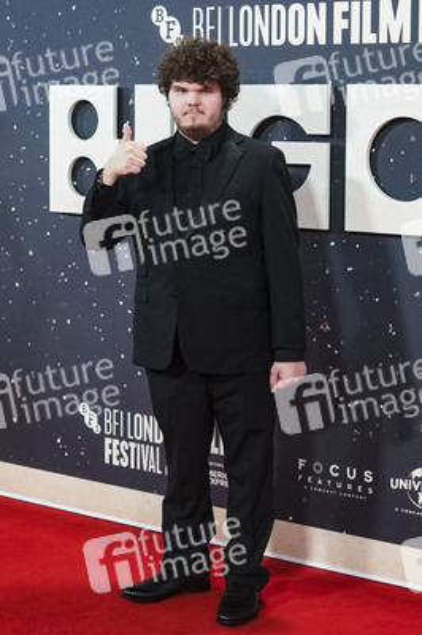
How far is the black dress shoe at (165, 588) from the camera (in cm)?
314.9
